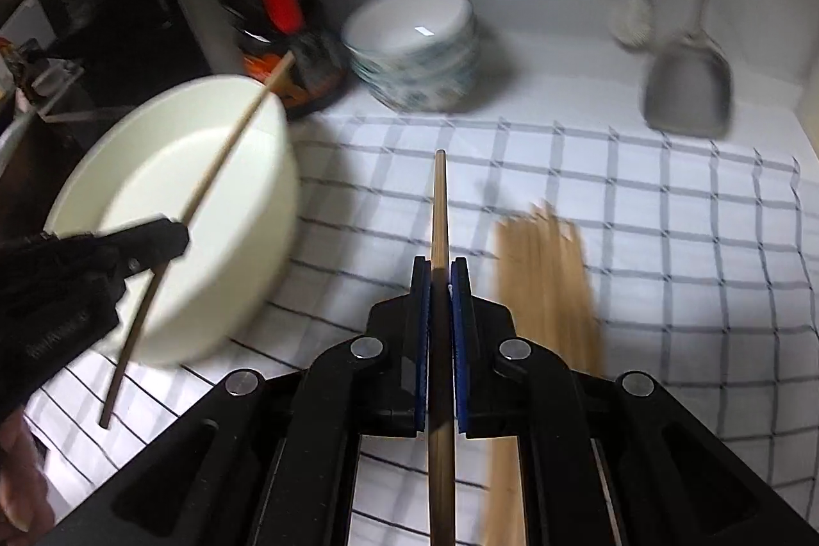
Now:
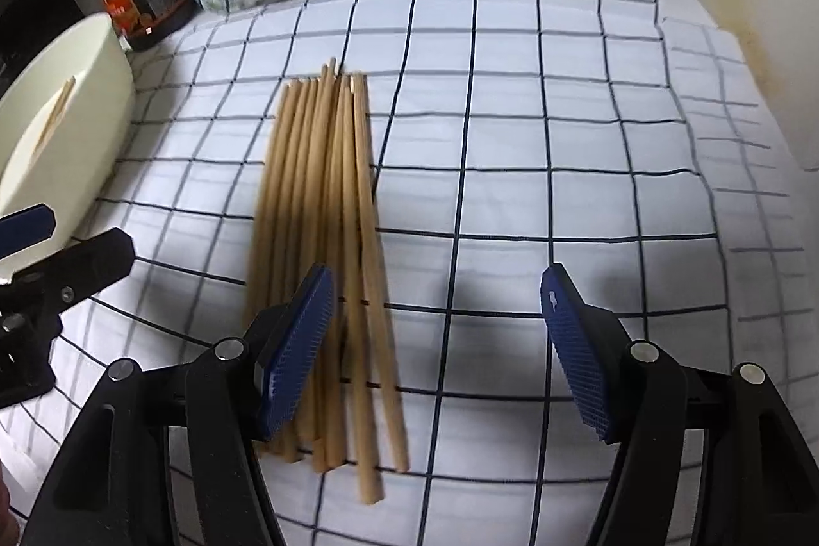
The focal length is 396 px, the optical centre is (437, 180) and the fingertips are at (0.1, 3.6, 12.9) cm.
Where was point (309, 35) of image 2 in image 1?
[509, 166]
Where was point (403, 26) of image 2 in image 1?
[603, 175]
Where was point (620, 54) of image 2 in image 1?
[769, 219]
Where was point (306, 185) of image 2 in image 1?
[546, 337]
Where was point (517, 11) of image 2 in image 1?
[699, 173]
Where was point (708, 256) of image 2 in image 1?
[813, 392]
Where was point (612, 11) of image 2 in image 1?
[765, 176]
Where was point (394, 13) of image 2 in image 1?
[594, 160]
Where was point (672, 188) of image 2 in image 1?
[798, 342]
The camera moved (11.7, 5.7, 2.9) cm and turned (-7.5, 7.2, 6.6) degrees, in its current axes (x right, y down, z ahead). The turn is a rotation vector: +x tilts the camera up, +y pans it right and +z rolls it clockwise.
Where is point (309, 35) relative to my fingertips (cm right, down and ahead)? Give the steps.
Match in image 1: (509, 166)
Lens distortion: too large to triangulate
Estimated depth ≈ 28.4 cm
Right of the camera ≈ -10.1 cm
Down from the camera ≈ -11.4 cm
From the fingertips = (right, down, depth) - fingertips = (-10.1, -11.4, 28.4) - (0.1, 3.6, 12.9) = (-10.2, -15.0, 15.5) cm
Is that point where the fingertips would close? no
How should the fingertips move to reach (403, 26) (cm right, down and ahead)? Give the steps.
Match in image 1: (603, 175)
Lens distortion: too large to triangulate
Estimated depth ≈ 27.6 cm
Right of the camera ≈ -2.5 cm
Down from the camera ≈ -11.4 cm
From the fingertips = (right, down, depth) - fingertips = (-2.5, -11.4, 27.6) - (0.1, 3.6, 12.9) = (-2.6, -15.0, 14.7) cm
Is that point where the fingertips would close? no
